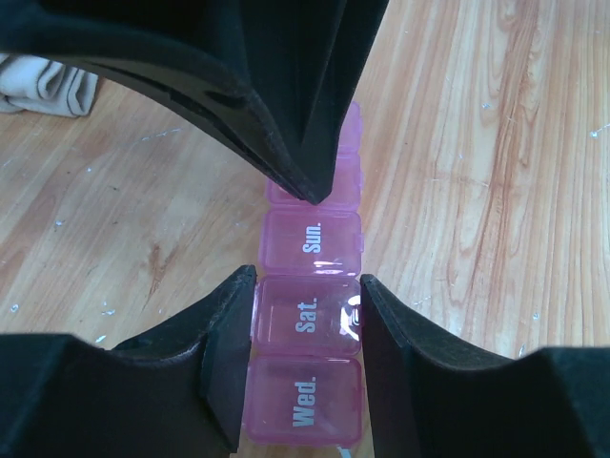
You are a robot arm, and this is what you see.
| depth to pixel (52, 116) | 19 cm. |
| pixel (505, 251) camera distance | 17 cm. |
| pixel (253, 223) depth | 17 cm. |
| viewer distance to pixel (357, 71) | 12 cm. |
